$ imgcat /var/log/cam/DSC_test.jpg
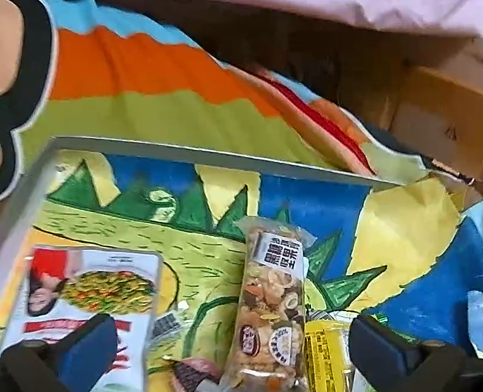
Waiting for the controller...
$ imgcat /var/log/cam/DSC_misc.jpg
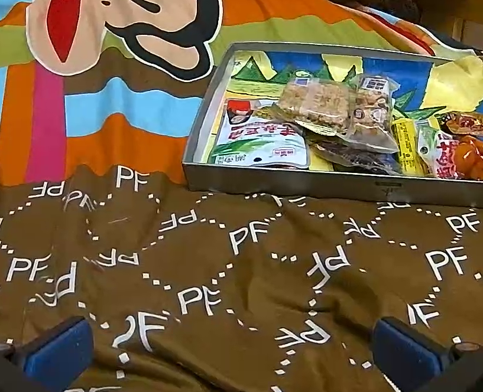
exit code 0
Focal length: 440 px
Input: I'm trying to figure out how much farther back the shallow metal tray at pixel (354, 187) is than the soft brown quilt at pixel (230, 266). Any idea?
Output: The camera's distance to the shallow metal tray at pixel (354, 187) is greater than its distance to the soft brown quilt at pixel (230, 266) by 6.6 cm.
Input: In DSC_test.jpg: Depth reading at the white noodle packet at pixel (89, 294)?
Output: The photo places the white noodle packet at pixel (89, 294) at a depth of 25.2 cm.
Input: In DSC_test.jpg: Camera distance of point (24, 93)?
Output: Measured from the camera, point (24, 93) is 34.9 cm away.
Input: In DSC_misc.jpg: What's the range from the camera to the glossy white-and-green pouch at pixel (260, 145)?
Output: The depth of the glossy white-and-green pouch at pixel (260, 145) is 41.4 cm.
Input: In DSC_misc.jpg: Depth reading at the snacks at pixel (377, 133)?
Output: Judging by eye, the snacks at pixel (377, 133) are 39.0 cm from the camera.
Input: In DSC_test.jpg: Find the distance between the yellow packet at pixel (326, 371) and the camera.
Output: The range from the camera to the yellow packet at pixel (326, 371) is 22.9 cm.
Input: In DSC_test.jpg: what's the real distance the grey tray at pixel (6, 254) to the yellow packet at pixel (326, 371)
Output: From the grey tray at pixel (6, 254) to the yellow packet at pixel (326, 371) it is 21.5 cm.
